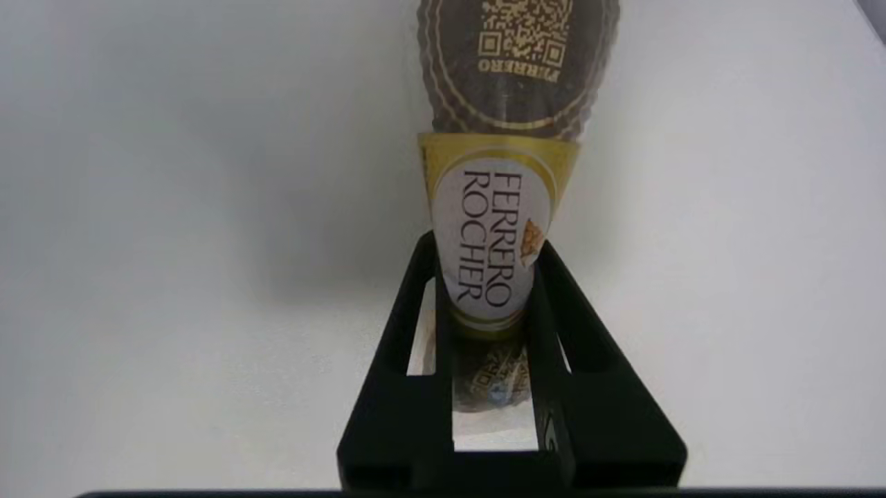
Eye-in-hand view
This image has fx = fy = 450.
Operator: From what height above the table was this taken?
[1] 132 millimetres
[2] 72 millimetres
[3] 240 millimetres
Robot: 1
